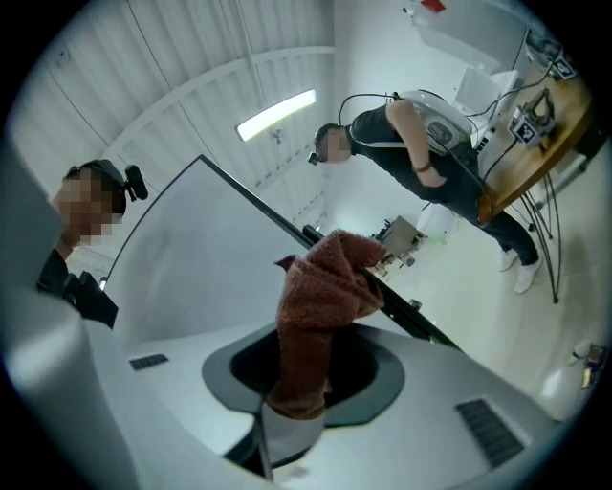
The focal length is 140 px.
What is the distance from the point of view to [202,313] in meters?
0.25

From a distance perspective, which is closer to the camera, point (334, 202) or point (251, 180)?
point (251, 180)

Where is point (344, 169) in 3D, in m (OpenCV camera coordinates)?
(0.884, -1.649, 2.996)

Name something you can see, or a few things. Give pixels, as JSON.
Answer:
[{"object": "cloth", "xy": [325, 286]}]

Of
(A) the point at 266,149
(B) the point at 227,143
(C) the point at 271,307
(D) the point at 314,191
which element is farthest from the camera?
(D) the point at 314,191

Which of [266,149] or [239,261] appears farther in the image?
[266,149]

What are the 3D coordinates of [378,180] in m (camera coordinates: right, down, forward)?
(1.442, -1.242, 2.559)

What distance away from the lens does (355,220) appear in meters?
4.08

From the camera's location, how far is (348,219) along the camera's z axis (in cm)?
425.9

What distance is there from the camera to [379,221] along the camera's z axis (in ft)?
11.03

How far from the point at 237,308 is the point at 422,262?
2673 mm

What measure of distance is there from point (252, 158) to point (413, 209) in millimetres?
2957

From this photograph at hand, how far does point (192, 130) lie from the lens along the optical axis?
1017 mm

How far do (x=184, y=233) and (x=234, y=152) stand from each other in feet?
5.87

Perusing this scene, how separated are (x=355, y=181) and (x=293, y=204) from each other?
5.101 feet

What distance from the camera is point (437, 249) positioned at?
5.716 ft

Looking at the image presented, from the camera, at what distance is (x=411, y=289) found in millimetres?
1778

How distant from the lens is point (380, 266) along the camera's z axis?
395.0 cm
